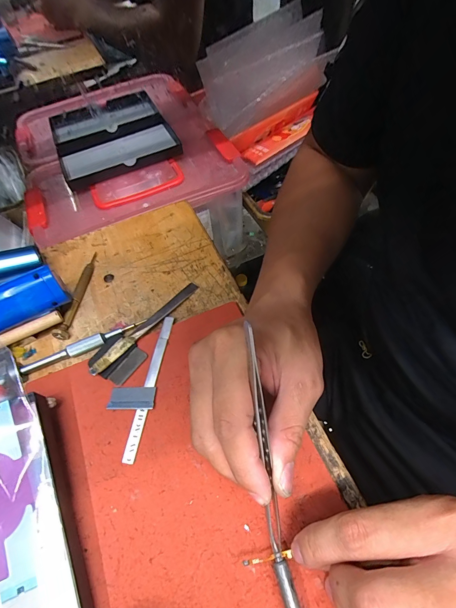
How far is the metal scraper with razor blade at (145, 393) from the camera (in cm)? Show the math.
Edges: (170, 316), (122, 463)
Real size parallel to the image plane ≈ 12.6 cm
Apparent size = √((170 - 122)² + (463 - 316)²) = 155 px
Focal length ≈ 310 px
Distance from the camera = focal length · real size / apparent size = 310 · 12.6 / 155 = 25.2 cm
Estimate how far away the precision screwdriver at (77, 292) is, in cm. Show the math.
Edges: (96, 253), (54, 338)
Real size parallel to the image plane ≈ 9.4 cm
Apparent size = √((96 - 54)² + (338 - 253)²) = 95 px
Distance from the camera = focal length · real size / apparent size = 310 · 9.4 / 95 = 30.7 cm
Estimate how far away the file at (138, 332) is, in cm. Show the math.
Edges: (88, 371), (196, 285)
Real size parallel to the image plane ≈ 12.5 cm
Apparent size = √((196 - 88)² + (371 - 285)²) = 138 px
Distance from the camera = focal length · real size / apparent size = 310 · 12.5 / 138 = 28.1 cm
